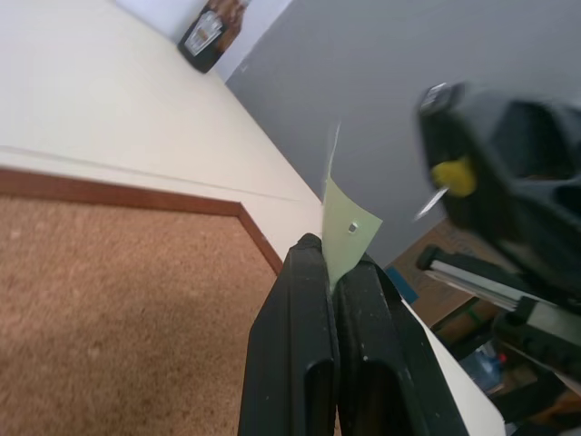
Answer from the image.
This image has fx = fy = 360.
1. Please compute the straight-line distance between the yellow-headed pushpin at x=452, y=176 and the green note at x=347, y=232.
roughly 2.4 cm
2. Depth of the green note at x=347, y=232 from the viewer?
roughly 8.0 cm
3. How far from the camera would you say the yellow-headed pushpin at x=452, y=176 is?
roughly 7.1 cm
